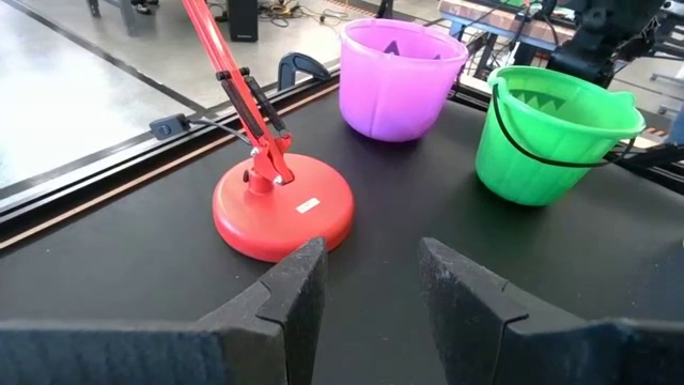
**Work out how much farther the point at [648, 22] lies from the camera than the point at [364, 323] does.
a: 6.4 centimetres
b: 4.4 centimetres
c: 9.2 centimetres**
a

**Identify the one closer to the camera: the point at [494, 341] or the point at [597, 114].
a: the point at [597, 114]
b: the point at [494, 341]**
b

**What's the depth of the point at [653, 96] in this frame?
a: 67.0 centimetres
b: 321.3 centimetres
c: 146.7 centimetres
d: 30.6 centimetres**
b

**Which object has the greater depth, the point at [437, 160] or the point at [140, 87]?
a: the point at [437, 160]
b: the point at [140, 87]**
b

